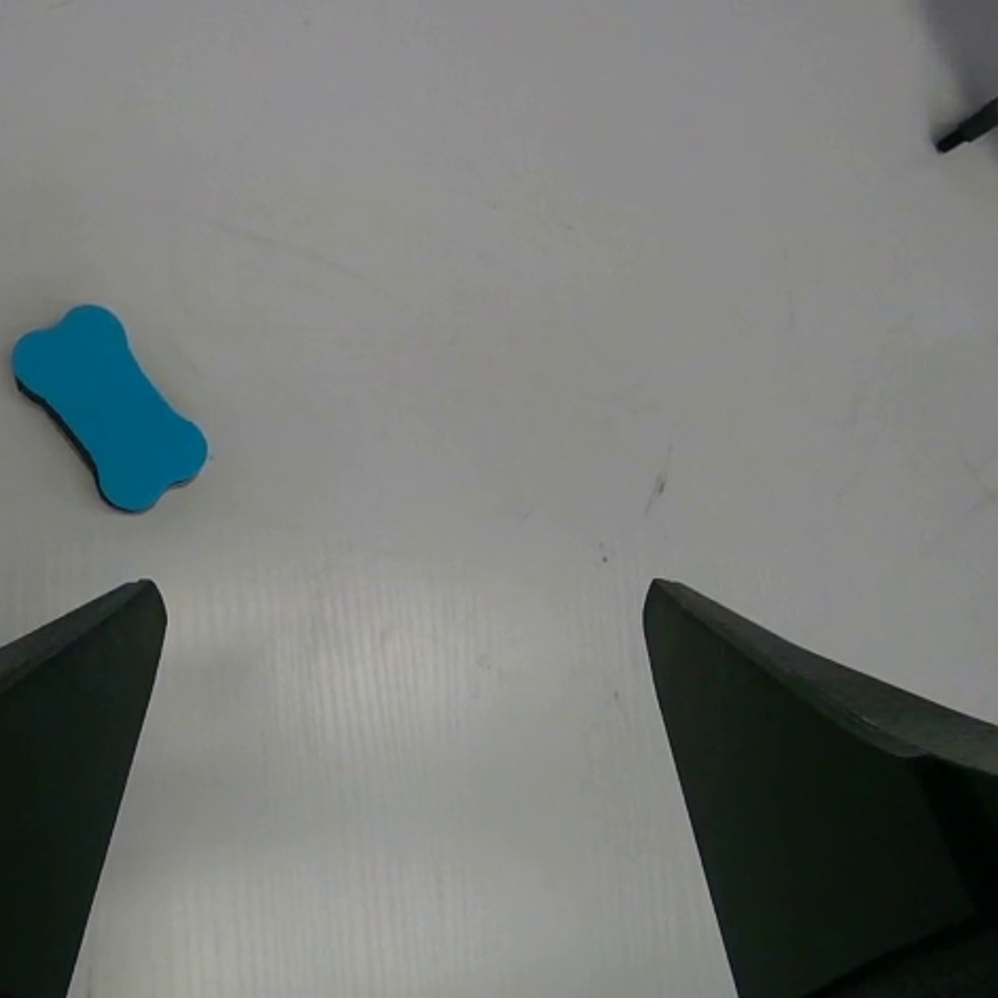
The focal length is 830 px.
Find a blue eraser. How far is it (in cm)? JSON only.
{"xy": [77, 367], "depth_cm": 28.7}
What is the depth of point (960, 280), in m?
0.48
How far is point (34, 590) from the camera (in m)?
0.28
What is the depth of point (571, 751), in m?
0.35
